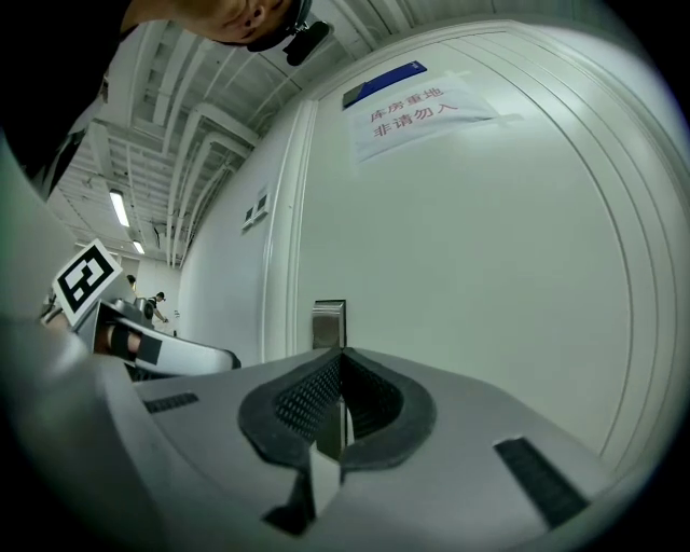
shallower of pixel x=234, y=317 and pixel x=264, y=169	pixel x=234, y=317
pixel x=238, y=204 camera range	77cm
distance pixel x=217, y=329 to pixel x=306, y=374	89cm
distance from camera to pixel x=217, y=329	66cm
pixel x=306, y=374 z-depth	7cm
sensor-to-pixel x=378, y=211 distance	26cm
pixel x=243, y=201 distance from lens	73cm
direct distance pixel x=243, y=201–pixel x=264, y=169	21cm
